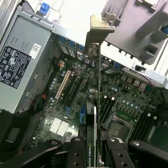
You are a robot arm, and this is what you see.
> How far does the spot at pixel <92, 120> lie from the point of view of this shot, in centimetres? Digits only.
13.3
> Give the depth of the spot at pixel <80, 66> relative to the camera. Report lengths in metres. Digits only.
0.394
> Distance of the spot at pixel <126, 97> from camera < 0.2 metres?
Nope
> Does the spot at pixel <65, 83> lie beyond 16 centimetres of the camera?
Yep
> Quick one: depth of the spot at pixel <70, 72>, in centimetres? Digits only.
39.5
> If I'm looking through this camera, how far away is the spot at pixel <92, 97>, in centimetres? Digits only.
15.3
